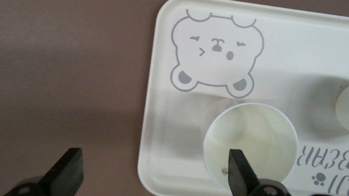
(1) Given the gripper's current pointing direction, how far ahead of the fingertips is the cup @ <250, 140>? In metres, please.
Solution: 0.101 metres
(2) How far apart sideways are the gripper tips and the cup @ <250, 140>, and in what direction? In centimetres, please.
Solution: right: 9.6 centimetres
